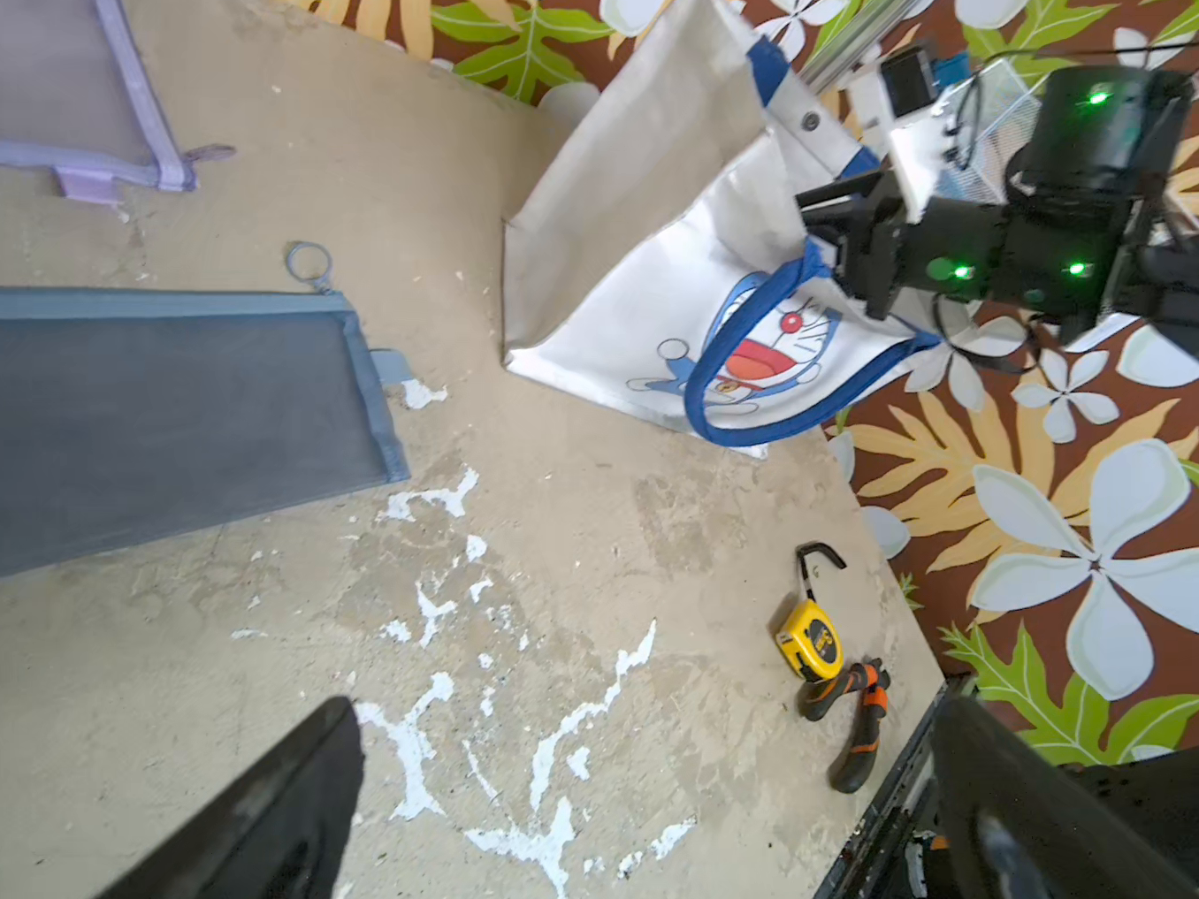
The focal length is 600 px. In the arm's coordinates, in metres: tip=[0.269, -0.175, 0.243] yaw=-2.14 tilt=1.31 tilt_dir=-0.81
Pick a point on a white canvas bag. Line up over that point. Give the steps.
White canvas bag: pixel (632, 242)
Going straight down, the gripper lands at: (241, 878)
Offset right in the image ≈ 0.065 m
Offset up in the image ≈ 0.296 m
Image right, in the arm's axes = (cos(yaw), sin(yaw)) = (cos(-2.14), sin(-2.14)) = (-0.539, -0.842)
Image up, in the arm's axes = (-sin(yaw), cos(yaw)) = (0.842, -0.539)
Move = offset right × image right + offset up × image up = 0.065 × (-0.539, -0.842) + 0.296 × (0.842, -0.539) = (0.214, -0.214) m
Goal = tip + move = (0.269, -0.175) + (0.214, -0.214) = (0.483, -0.389) m
Distance to move = √(0.214² + (-0.214)²) = 0.303 m
Lined up to begin with (within 0.02 m)? 0.303 ≥ 0.02, so no
